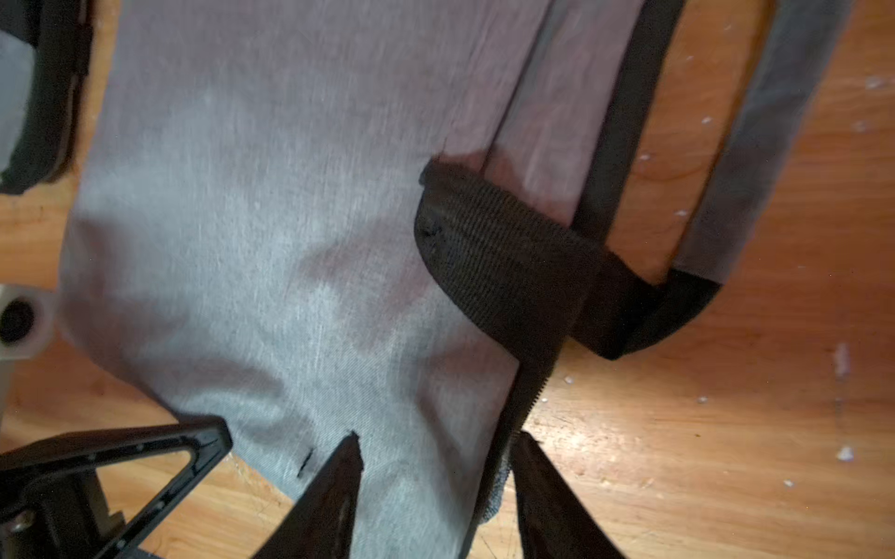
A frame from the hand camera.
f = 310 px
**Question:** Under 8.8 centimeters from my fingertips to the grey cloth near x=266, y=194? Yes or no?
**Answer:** no

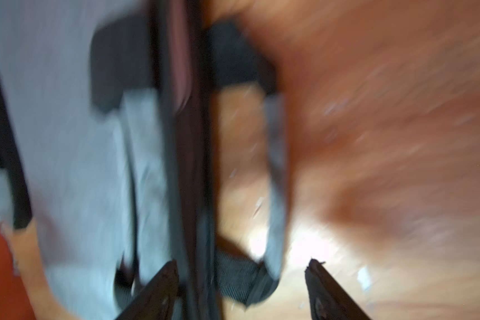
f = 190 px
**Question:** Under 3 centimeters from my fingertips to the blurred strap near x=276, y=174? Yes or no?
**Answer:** no

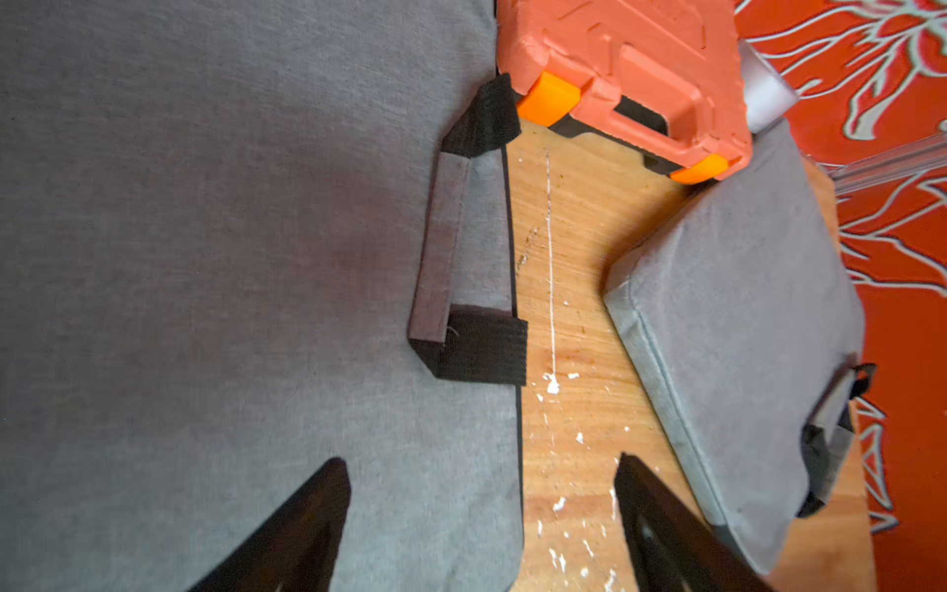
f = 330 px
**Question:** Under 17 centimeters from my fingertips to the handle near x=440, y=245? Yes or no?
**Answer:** yes

